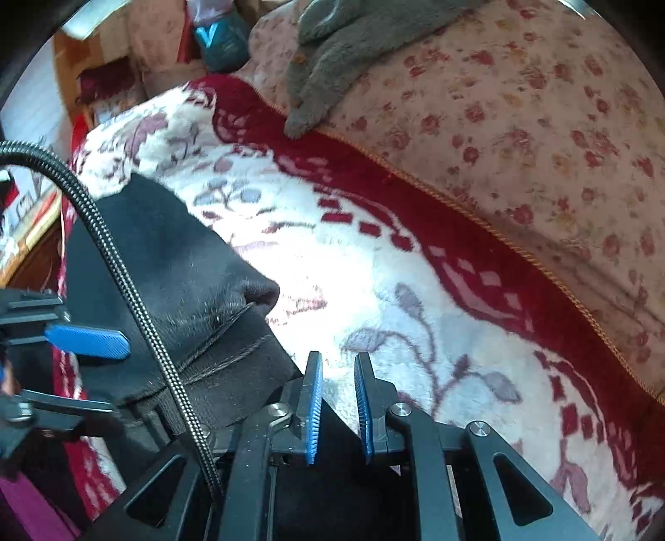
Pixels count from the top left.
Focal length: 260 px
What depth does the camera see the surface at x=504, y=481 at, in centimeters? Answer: 4.5
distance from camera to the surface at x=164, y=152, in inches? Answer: 14.0
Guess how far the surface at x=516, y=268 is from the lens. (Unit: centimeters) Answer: 21.1
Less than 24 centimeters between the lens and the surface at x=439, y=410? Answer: Yes
